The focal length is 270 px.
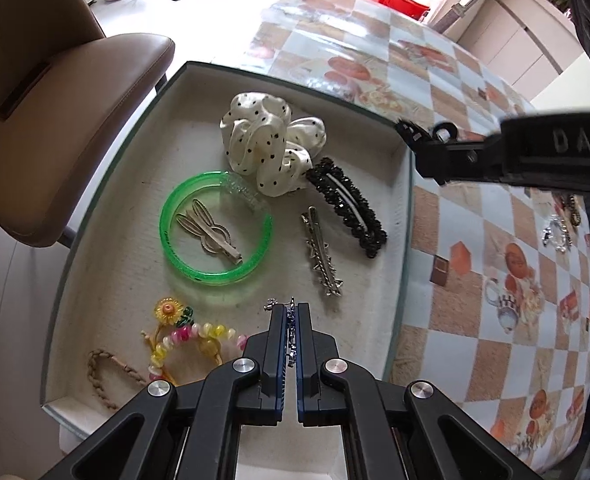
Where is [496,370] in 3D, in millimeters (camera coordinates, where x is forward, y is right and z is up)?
(199, 207, -133)

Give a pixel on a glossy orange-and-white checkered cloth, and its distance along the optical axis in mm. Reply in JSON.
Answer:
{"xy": [466, 249], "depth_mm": 229}

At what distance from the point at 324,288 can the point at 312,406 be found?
12.5 centimetres

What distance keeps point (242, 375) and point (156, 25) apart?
66.15 inches

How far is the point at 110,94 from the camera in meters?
0.341

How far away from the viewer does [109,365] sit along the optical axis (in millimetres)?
138

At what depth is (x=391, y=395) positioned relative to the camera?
0.065 m

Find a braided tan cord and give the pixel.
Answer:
(105, 375)

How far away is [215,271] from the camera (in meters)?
0.173

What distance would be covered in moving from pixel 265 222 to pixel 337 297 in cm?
7.2

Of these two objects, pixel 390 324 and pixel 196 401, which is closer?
pixel 196 401

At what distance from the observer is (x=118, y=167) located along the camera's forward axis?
0.155m

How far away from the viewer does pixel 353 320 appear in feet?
0.606

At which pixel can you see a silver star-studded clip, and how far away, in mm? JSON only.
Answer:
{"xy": [321, 255], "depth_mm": 189}

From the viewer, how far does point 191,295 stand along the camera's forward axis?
166 mm

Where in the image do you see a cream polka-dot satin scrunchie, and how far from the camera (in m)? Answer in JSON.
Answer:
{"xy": [267, 138], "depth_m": 0.148}

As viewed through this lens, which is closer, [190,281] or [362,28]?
[190,281]

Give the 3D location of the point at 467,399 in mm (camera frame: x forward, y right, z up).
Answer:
(185, 162, -149)

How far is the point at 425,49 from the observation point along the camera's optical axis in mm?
330

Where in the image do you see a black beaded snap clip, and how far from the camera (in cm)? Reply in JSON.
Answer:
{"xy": [349, 204], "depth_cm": 19.1}

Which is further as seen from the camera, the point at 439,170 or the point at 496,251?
the point at 496,251

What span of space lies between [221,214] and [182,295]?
61 millimetres

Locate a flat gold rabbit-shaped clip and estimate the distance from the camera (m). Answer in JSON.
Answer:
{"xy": [207, 233], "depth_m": 0.176}
